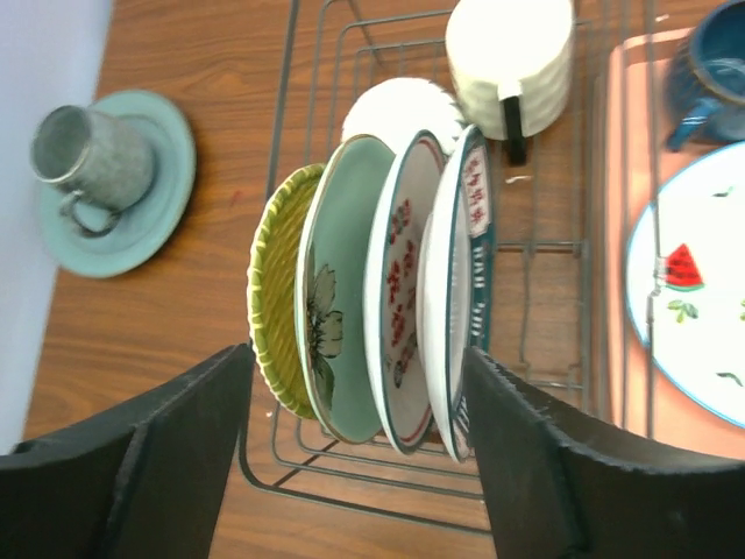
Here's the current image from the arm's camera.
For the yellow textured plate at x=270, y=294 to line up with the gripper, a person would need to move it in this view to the right.
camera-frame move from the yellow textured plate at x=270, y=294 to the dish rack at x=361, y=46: 0.04 metres to the right, 0.25 metres up and 0.20 metres forward
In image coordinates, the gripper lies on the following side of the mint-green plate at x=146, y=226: right.
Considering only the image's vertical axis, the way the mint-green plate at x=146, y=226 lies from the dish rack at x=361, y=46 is down.
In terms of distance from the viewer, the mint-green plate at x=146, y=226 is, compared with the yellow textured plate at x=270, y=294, farther.
